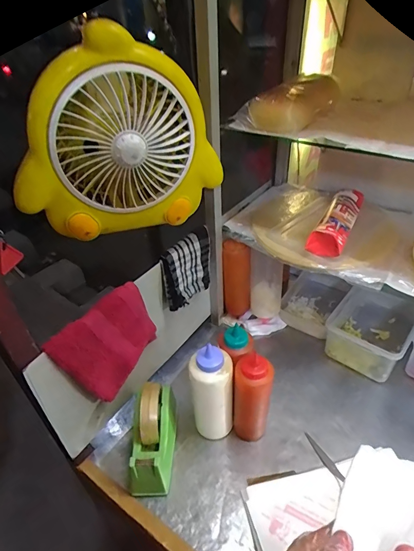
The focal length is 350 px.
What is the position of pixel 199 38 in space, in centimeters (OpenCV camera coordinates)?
(-1.0, -31.8, 47.1)

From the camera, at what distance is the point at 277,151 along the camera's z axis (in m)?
0.774

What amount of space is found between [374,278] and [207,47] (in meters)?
0.419

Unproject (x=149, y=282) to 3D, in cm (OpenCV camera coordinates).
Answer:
(-9.6, 1.2, 58.7)

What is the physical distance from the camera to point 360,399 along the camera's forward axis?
2.219 feet

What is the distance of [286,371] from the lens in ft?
2.344

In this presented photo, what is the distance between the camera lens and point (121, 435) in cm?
64.8

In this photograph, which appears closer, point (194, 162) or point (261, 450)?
point (194, 162)

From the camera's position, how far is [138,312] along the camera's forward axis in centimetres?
57.8

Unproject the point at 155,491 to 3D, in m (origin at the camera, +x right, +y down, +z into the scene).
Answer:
(-0.080, 0.333, 0.542)

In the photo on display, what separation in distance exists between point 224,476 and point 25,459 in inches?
65.77

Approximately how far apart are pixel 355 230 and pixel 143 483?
0.561 metres

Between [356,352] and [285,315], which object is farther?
[285,315]

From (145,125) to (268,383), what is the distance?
1.301 feet

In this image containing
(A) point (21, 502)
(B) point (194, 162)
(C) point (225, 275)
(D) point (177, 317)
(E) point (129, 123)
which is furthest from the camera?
(A) point (21, 502)

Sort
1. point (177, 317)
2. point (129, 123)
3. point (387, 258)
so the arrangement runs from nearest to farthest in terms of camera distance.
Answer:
point (129, 123)
point (387, 258)
point (177, 317)

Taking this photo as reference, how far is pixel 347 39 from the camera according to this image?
0.618m

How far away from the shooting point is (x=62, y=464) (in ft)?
5.978

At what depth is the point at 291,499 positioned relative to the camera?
21.44 inches

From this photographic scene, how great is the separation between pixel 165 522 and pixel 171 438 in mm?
116

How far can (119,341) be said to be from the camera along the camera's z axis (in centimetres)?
54.4

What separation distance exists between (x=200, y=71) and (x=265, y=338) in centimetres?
54.2
